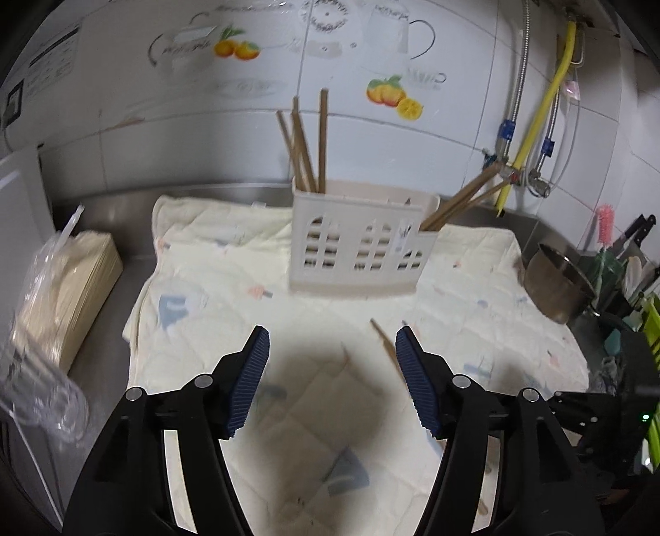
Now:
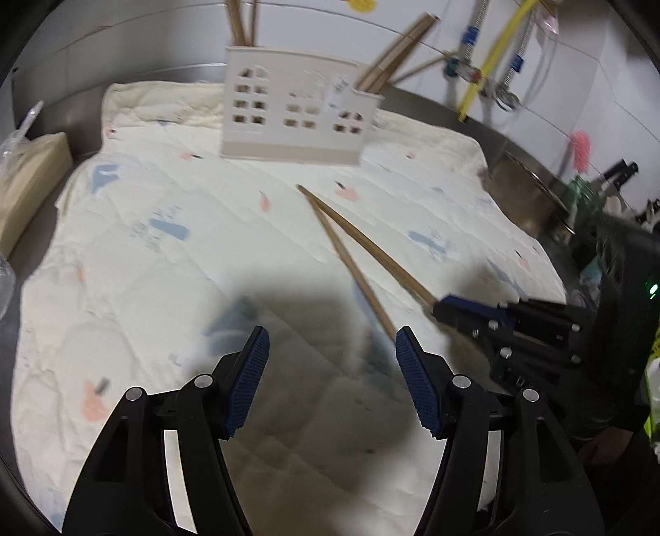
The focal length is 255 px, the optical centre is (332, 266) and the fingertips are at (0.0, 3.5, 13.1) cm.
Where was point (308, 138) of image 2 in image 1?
[374, 277]
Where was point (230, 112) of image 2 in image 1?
[301, 256]
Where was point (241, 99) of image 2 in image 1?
[312, 244]
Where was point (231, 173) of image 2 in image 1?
[304, 316]
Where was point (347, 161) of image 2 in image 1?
[406, 291]
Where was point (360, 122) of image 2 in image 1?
[421, 257]
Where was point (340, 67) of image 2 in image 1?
[407, 214]
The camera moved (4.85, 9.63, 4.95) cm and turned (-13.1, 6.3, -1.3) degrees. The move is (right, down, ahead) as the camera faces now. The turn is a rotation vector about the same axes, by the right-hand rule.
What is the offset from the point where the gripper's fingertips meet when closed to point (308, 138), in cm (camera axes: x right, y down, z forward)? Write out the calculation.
Match in image 1: (374, 277)
Lens distortion: too large to triangulate
Estimated depth ~ 28.3 cm
Right of the camera ~ -2.9 cm
Down from the camera ~ -15.7 cm
Offset = (right, down, depth) - fingertips = (-2.9, -15.7, 28.3) - (0.0, 3.5, 13.1) = (-2.9, -19.2, 15.2) cm
Is that point where the fingertips would close? no
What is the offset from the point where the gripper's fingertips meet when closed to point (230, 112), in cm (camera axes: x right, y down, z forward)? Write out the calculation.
Match in image 1: (301, 256)
Lens distortion: too large to triangulate
Estimated depth ~ 23.7 cm
Right of the camera ~ -11.7 cm
Down from the camera ~ -17.8 cm
Offset = (right, down, depth) - fingertips = (-11.7, -17.8, 23.7) - (0.0, 3.5, 13.1) = (-11.7, -21.3, 10.6) cm
Is that point where the fingertips would close? no
